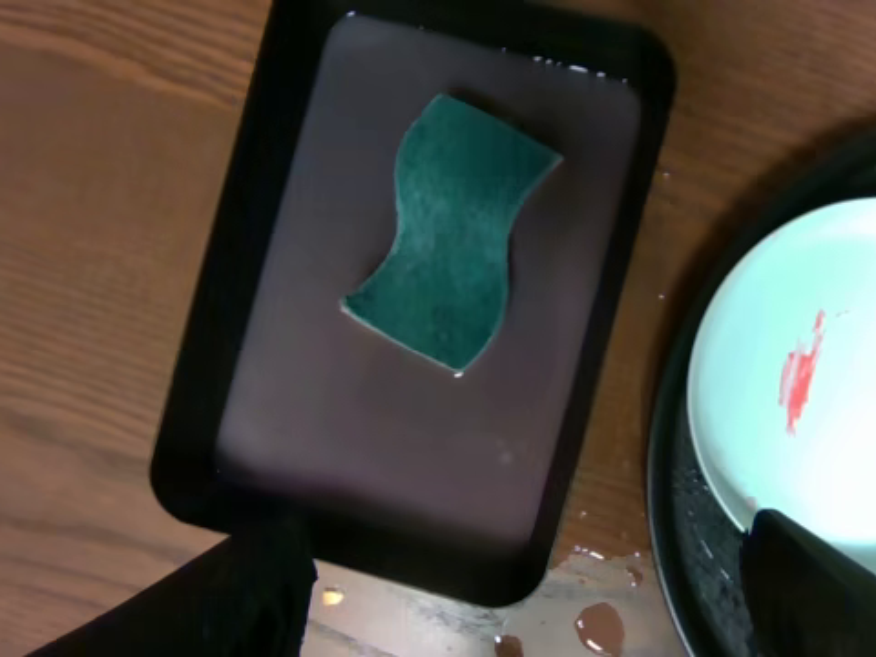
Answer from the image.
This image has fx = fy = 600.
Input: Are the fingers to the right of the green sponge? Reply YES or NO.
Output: YES
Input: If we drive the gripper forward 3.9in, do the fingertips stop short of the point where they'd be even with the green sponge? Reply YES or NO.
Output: YES
